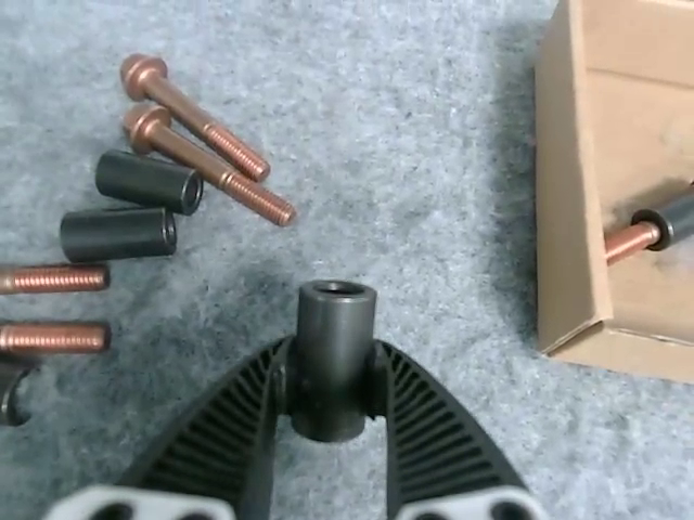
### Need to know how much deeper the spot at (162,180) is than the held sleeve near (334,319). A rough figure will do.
55 millimeters.

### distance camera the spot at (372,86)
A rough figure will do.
220 millimeters.

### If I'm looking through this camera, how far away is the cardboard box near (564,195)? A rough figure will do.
170 millimeters.

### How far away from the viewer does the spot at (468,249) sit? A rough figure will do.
187 millimeters.

